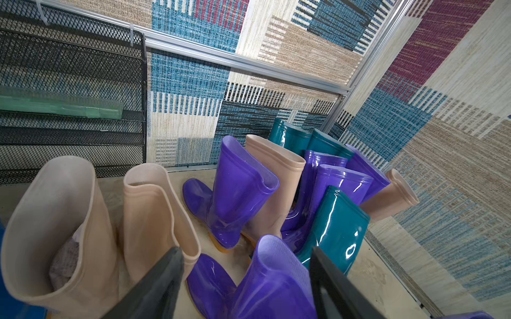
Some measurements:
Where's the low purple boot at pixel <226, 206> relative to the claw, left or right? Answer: Left
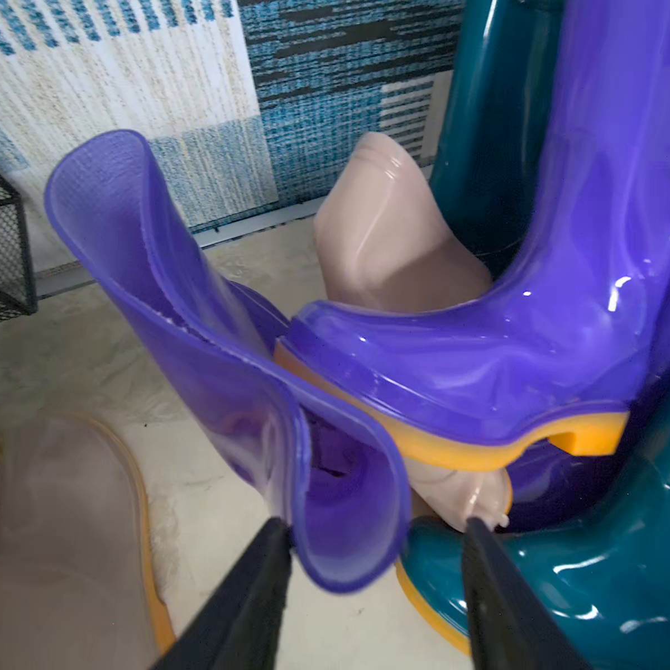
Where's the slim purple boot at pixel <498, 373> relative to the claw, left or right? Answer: Right
